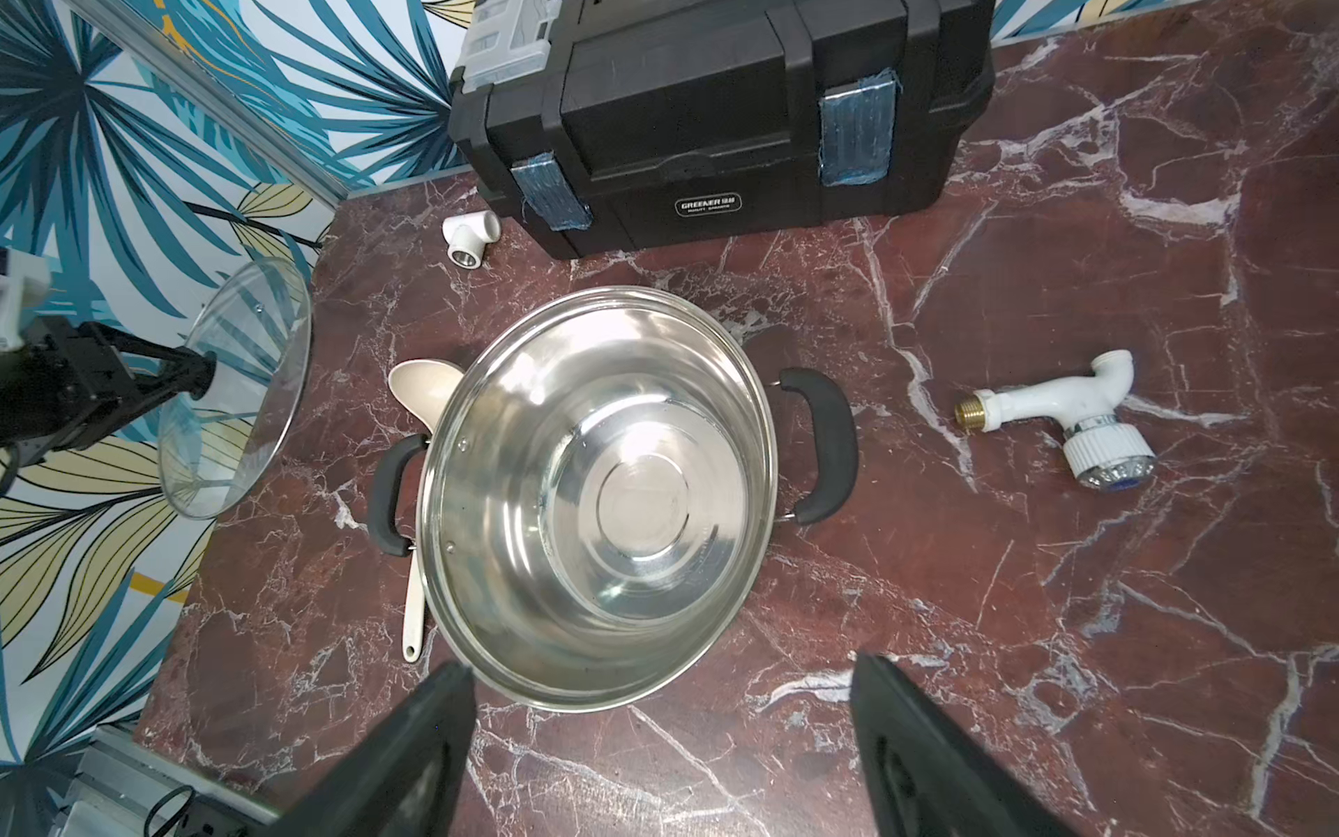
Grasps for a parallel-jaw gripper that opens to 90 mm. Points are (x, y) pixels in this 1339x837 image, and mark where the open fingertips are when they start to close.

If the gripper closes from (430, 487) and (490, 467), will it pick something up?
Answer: Yes

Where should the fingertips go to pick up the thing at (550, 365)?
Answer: [[676, 444], [794, 462]]

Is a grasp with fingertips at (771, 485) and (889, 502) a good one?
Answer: No

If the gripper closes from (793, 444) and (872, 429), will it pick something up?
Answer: Yes

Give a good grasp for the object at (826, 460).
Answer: [[798, 453], [872, 443]]

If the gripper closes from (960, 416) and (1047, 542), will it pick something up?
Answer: No

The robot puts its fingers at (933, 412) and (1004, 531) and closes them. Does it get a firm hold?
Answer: No

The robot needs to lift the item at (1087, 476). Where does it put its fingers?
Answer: [[1030, 377], [1101, 510]]

